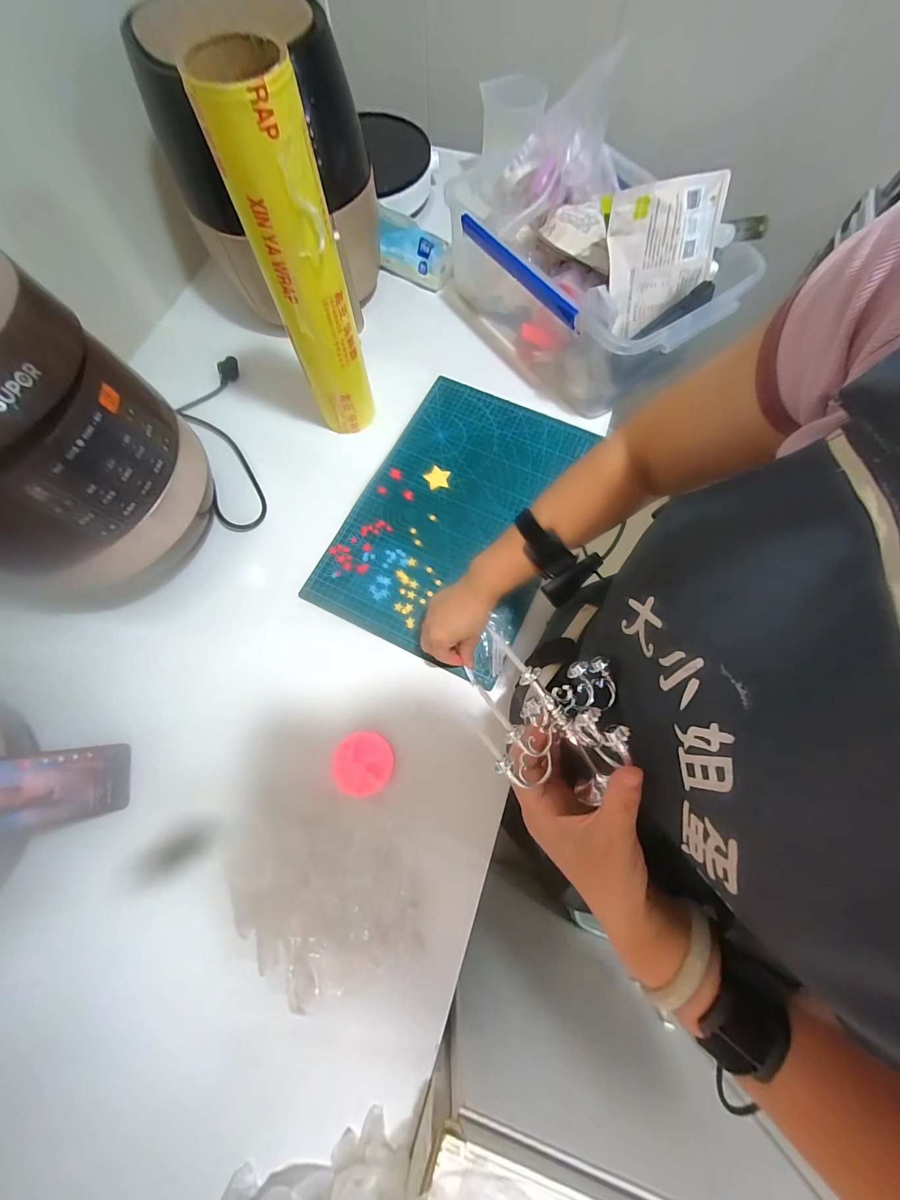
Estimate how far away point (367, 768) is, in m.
0.473
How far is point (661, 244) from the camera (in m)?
0.518
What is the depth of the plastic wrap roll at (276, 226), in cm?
49.2
